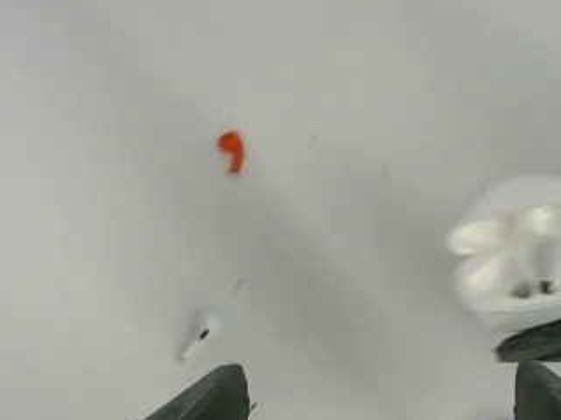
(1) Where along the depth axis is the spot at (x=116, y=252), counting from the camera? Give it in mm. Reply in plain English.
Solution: The camera sees the spot at (x=116, y=252) at a depth of 457 mm.
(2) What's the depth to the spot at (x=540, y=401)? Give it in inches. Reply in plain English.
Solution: The spot at (x=540, y=401) sits 4 in from the camera.
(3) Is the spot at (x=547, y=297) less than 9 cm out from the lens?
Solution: Nope
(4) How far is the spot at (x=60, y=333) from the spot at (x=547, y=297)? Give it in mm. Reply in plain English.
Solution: distance from the spot at (x=60, y=333) to the spot at (x=547, y=297) is roughly 322 mm
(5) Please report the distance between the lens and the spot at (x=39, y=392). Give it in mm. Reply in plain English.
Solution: Seen from the camera, the spot at (x=39, y=392) lies at a depth of 417 mm.
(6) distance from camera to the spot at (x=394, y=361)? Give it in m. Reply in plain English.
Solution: The spot at (x=394, y=361) has a depth from the camera of 0.45 m.
